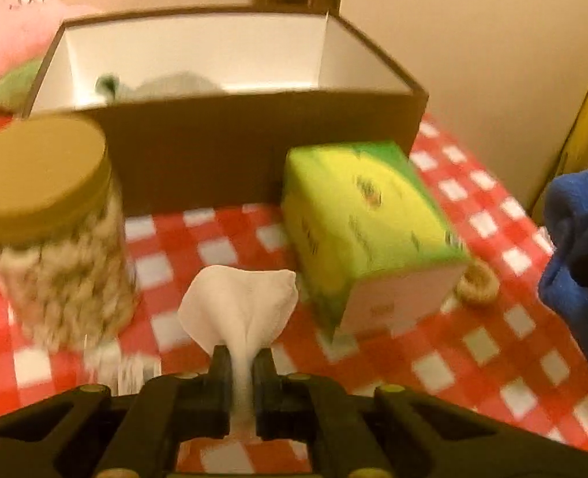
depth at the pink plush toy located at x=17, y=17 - 39 cm.
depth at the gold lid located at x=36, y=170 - 20 cm.
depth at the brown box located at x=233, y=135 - 33 cm.
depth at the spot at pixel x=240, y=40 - 51 cm.
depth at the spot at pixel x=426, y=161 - 50 cm.
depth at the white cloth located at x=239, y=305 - 15 cm.
